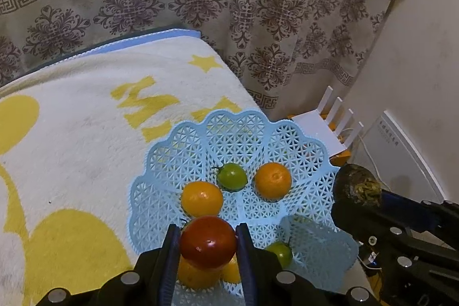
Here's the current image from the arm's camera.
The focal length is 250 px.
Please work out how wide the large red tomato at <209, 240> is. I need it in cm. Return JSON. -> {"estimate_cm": 2.6}
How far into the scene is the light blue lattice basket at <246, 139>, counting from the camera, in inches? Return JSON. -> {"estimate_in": 10.7}
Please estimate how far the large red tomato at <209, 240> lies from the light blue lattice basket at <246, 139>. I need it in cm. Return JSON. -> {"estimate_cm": 18.2}
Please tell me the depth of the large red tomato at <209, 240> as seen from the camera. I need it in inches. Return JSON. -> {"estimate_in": 4.2}
